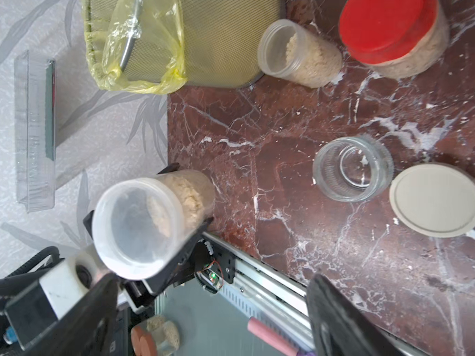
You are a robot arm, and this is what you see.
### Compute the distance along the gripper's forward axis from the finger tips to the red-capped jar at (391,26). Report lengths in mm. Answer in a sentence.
Along the tool axis, the red-capped jar at (391,26) sits beyond the tool tip by 164 mm.

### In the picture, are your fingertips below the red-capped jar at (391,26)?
Yes.

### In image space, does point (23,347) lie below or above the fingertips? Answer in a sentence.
In the frame, point (23,347) is below the fingertips.

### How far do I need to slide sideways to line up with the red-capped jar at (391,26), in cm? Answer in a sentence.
Compared with the fingertips, the red-capped jar at (391,26) sits off to the side by 15.5 cm right.

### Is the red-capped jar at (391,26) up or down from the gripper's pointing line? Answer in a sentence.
To aim directly at the red-capped jar at (391,26), the end effector must shift, in its own frame, up.

